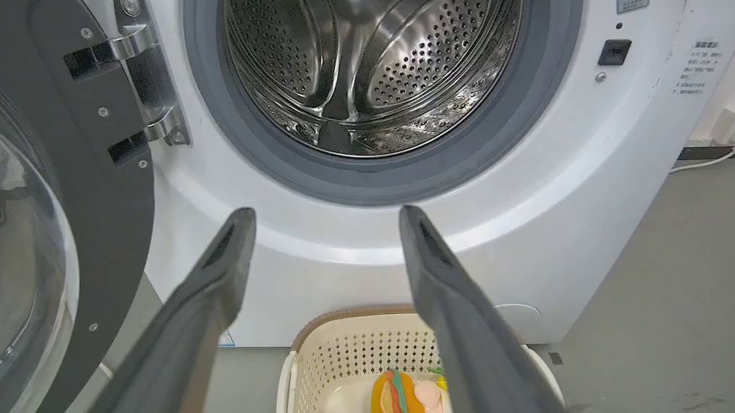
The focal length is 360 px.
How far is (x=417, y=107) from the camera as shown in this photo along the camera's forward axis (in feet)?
1.455

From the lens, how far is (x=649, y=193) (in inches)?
15.97

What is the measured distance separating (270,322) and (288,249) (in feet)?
0.531

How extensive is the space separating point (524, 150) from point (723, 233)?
0.774 m

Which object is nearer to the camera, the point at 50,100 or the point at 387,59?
the point at 50,100

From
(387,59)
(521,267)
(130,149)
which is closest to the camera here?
(130,149)

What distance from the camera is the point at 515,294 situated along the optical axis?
51.4cm

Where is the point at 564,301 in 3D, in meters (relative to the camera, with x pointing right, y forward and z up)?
(0.274, 0.530, -0.134)

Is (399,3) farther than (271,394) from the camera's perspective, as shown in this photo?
No

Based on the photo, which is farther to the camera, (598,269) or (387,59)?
(598,269)

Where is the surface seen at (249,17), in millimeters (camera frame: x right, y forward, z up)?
(-123, 358, 197)

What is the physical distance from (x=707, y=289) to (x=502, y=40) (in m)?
0.705

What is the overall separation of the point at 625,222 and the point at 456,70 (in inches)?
10.24

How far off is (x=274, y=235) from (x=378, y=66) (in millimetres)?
239

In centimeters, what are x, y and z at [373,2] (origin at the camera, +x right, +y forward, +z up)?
(0.5, 37.4, 21.5)

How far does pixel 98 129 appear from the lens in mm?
261

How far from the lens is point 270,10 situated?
14.25 inches

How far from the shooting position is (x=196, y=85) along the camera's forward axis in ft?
1.070

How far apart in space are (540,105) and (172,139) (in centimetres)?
36.7

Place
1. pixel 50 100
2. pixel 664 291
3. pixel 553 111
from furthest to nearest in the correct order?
pixel 664 291, pixel 553 111, pixel 50 100

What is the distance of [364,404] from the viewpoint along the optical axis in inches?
21.78

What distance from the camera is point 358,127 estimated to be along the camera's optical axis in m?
0.464

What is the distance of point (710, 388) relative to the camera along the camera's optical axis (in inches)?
23.05
